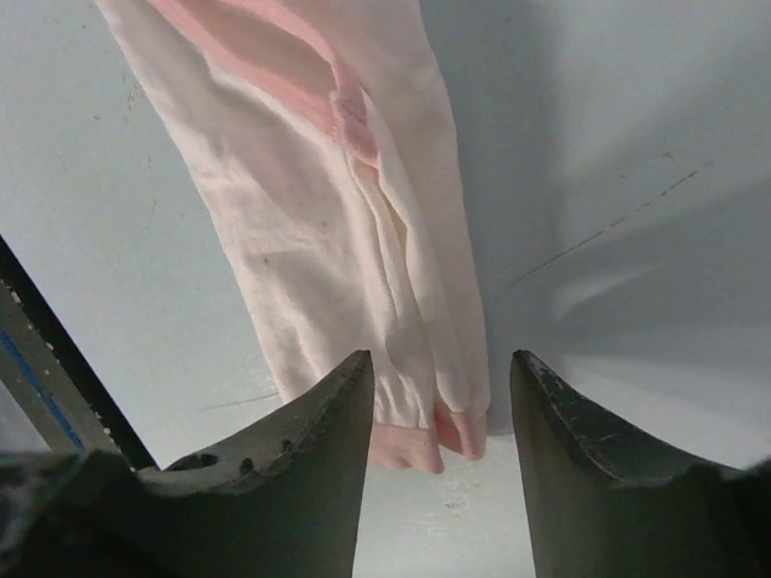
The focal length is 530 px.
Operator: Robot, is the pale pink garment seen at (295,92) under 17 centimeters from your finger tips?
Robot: Yes.
